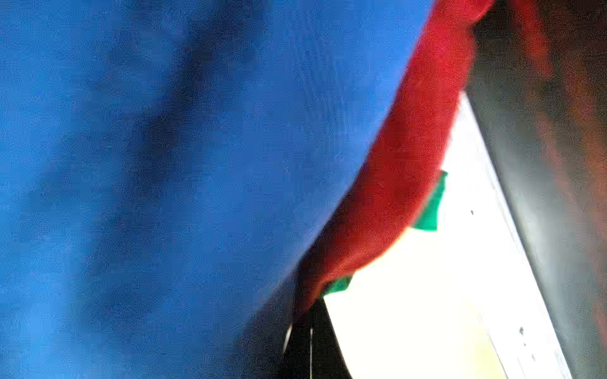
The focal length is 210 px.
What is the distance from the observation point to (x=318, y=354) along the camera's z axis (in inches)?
2.43

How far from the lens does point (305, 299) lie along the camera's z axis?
0.08 meters

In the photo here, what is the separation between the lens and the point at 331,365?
0.189 ft

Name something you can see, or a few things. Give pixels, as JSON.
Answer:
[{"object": "cloth", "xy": [430, 210]}]

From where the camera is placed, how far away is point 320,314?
76 millimetres

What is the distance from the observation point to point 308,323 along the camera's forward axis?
2.91 inches
